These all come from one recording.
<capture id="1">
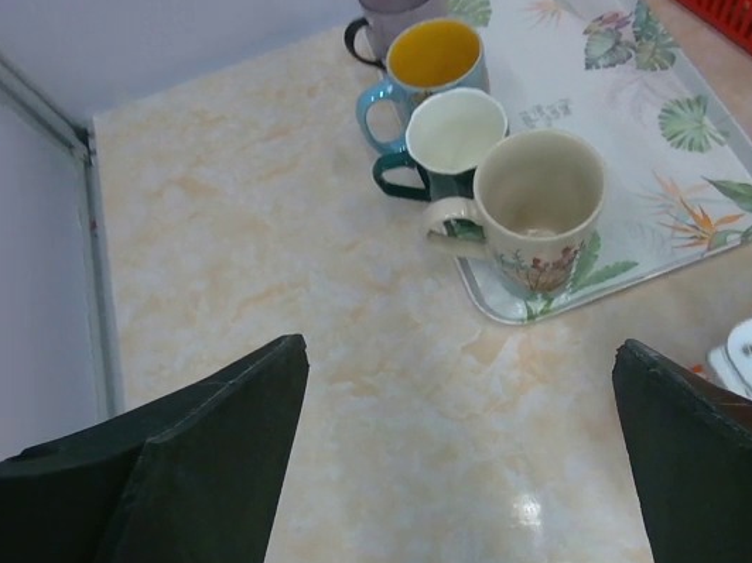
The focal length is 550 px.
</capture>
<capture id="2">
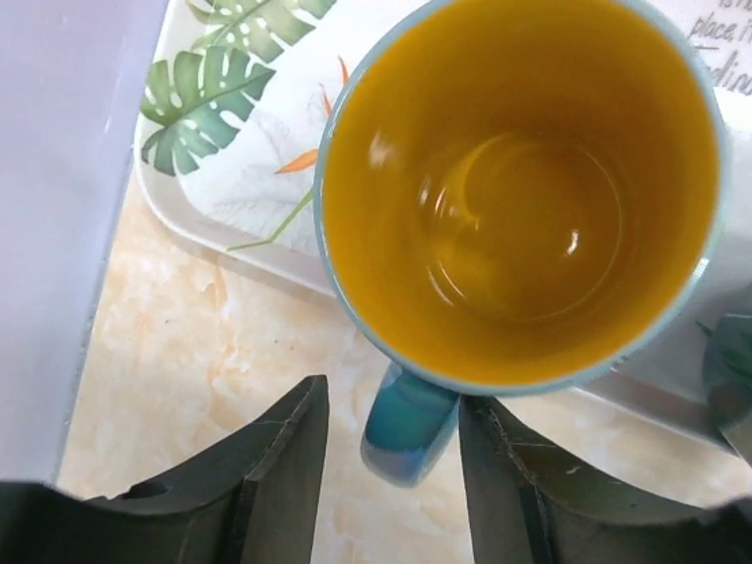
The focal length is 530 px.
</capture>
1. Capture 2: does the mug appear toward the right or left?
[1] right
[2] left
[1] right
